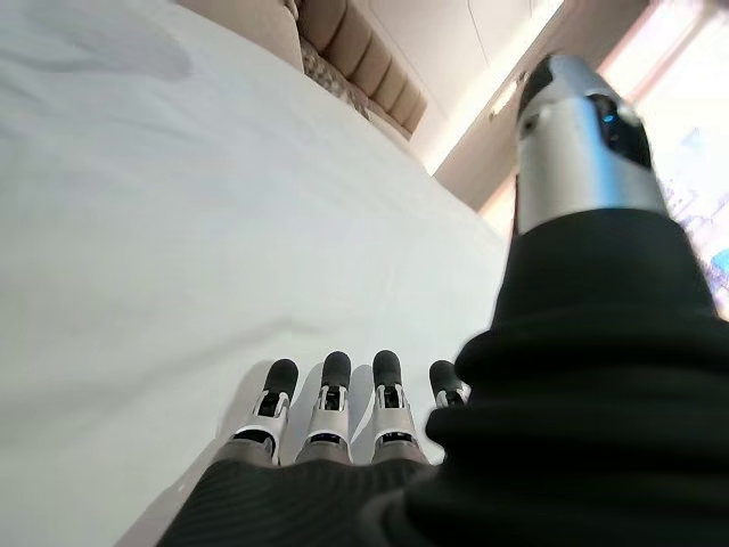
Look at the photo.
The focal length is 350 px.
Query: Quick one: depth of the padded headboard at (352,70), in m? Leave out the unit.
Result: 1.57
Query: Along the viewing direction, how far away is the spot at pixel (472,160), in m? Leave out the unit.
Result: 3.00
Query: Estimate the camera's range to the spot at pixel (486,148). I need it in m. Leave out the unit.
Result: 2.93
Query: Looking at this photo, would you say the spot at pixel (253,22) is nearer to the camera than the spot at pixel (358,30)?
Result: Yes
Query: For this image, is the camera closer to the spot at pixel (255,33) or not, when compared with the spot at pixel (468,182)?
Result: Yes
